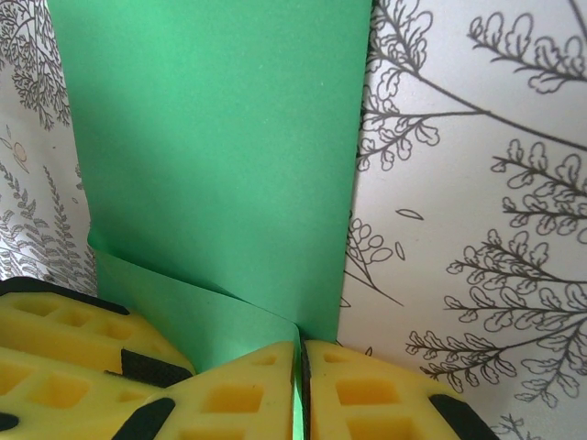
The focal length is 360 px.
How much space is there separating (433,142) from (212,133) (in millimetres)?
50

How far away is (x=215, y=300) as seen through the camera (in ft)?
0.34

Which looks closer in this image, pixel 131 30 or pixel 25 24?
pixel 131 30

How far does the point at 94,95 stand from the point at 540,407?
131 millimetres

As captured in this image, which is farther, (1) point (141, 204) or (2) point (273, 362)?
(1) point (141, 204)

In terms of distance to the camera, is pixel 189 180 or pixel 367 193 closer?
pixel 367 193

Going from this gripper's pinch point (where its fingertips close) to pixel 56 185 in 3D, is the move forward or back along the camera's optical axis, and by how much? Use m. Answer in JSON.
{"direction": "forward", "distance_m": 0.036}

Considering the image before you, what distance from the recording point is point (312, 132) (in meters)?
0.07

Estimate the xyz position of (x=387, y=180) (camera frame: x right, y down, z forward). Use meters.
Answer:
(0.017, -0.007, 0.067)

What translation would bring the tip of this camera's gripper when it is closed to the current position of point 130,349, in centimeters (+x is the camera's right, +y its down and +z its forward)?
(-4.8, 0.1, 0.7)

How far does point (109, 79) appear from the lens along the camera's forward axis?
97 mm

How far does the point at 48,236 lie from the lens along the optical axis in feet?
0.48

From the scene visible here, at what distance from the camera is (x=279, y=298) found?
91mm

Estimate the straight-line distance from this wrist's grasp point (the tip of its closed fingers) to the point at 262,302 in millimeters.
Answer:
17

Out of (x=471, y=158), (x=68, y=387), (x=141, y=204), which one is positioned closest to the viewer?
(x=471, y=158)

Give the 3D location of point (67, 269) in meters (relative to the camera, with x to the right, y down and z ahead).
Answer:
(-0.095, 0.021, 0.148)

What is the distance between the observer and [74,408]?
73mm

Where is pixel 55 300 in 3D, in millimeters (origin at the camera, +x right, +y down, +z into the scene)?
(-76, 25, 112)

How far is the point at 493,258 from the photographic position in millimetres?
62

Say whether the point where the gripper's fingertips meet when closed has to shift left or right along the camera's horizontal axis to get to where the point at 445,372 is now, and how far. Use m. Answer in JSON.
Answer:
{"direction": "right", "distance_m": 0.030}

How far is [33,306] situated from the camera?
0.11 meters

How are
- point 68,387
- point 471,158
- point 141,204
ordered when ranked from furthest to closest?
1. point 141,204
2. point 68,387
3. point 471,158

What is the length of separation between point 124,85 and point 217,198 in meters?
0.04

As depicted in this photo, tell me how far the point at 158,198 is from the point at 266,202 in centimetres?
3.8

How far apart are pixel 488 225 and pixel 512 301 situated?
0.58 inches

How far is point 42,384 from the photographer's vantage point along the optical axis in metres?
0.08

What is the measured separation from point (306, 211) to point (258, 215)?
14mm
